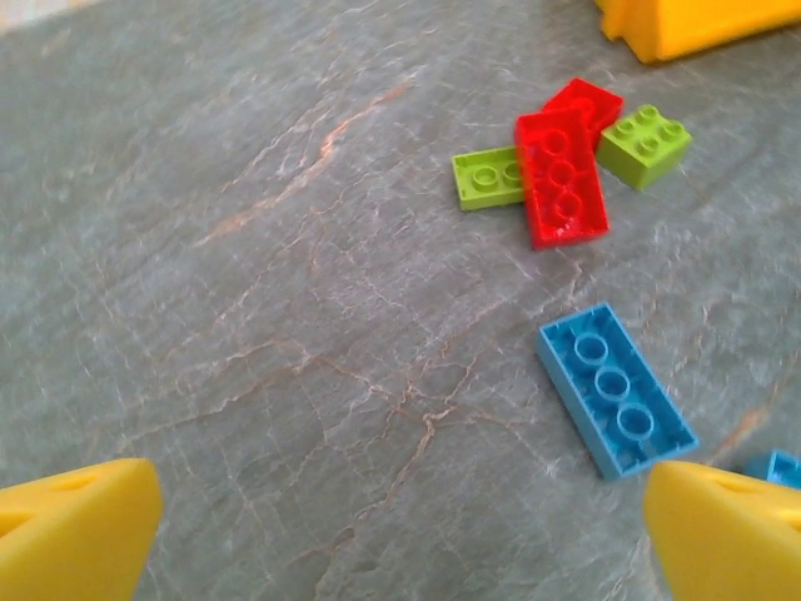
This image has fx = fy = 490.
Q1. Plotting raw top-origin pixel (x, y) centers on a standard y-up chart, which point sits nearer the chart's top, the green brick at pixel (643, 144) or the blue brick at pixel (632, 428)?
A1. the blue brick

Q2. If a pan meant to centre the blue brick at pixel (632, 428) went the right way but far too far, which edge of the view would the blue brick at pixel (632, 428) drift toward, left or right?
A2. left

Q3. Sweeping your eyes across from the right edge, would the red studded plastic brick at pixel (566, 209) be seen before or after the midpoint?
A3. before

